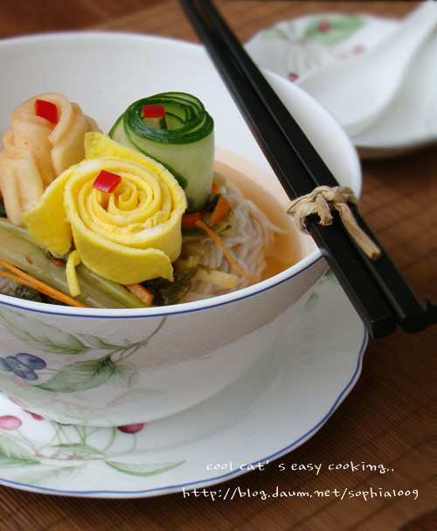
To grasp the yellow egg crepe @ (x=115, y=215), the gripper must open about 4 centimeters.
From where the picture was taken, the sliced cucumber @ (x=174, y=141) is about 31 centimeters away.
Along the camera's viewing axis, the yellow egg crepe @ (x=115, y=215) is 30 centimeters out.
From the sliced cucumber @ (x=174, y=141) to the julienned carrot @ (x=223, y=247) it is 4 centimeters.
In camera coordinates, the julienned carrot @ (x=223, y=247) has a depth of 34 centimeters.
